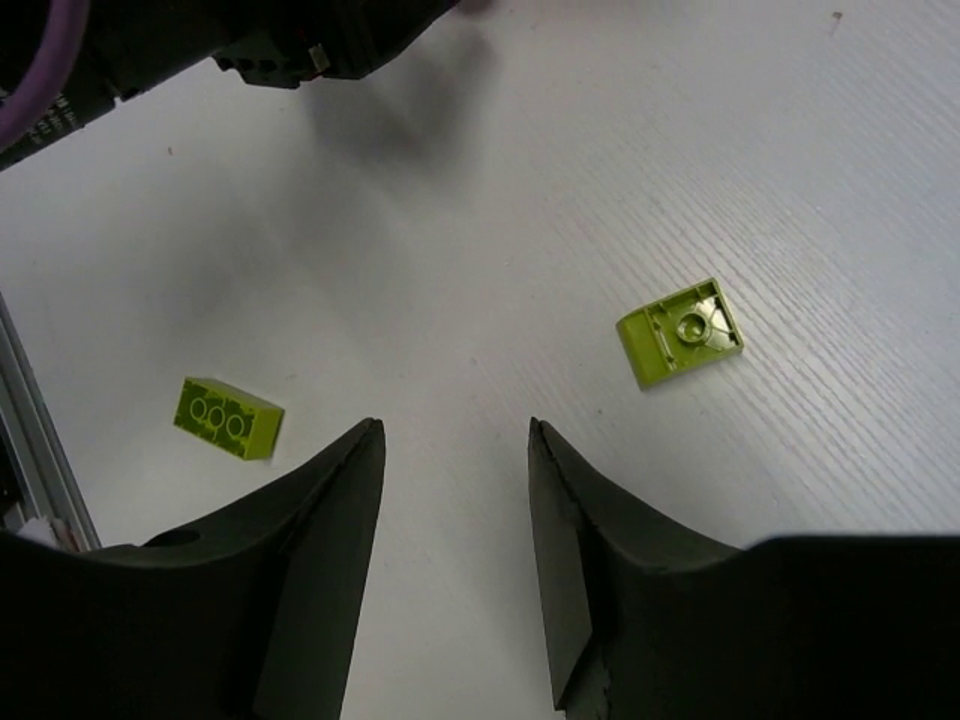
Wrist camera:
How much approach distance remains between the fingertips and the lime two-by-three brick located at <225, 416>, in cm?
Roughly 11.7cm.
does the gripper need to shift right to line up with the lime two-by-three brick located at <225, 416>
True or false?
False.
